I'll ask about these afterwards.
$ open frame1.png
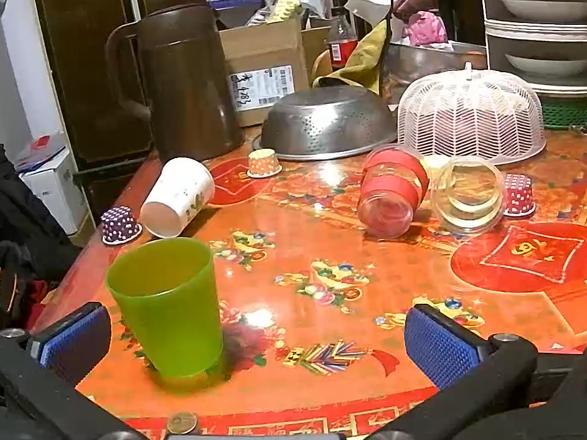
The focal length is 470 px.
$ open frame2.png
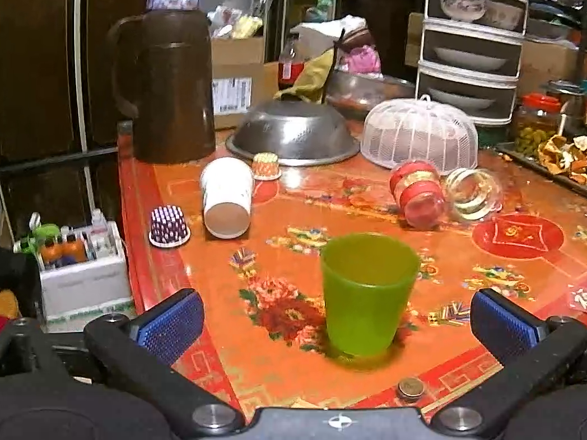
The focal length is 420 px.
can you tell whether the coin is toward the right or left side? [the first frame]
left
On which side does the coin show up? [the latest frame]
right
